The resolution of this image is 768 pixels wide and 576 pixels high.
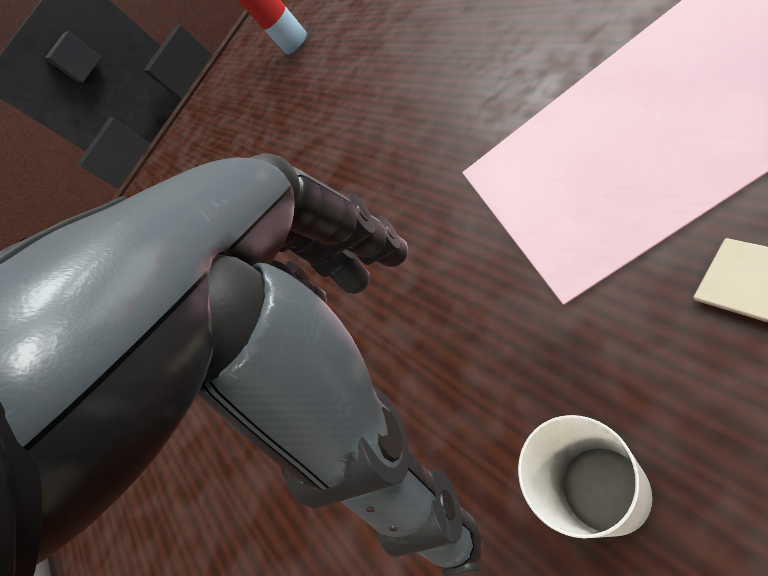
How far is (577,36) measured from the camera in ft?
1.972

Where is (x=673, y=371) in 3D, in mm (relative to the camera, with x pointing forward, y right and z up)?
(378, 235, -68)

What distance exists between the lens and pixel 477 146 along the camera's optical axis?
2.025ft

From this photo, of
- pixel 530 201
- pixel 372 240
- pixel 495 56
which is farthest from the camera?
pixel 495 56

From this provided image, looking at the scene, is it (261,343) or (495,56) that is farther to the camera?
(495,56)

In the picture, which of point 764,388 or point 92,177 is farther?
point 92,177

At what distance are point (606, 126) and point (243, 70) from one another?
3.389 feet

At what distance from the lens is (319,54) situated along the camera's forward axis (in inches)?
39.98

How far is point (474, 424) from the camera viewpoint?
454mm

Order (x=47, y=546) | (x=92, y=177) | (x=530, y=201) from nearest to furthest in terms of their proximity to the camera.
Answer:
(x=47, y=546) < (x=530, y=201) < (x=92, y=177)

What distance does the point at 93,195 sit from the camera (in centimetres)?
346.8

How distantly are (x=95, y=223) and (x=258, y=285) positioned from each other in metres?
0.028

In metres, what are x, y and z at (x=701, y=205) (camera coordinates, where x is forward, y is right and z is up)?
(0.419, 0.285, 0.074)

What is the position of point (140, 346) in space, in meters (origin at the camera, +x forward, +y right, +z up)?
(0.064, -0.033, -0.008)

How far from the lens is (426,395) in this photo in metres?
0.498

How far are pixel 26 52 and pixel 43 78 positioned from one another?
0.298 ft

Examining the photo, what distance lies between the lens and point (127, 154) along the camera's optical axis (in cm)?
180.7

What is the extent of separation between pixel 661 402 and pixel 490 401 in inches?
5.70

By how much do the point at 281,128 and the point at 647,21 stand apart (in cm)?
66.8

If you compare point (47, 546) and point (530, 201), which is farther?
point (530, 201)

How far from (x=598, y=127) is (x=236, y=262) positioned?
53.4 centimetres

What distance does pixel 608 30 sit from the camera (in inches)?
22.67

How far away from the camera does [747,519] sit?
1.037 ft
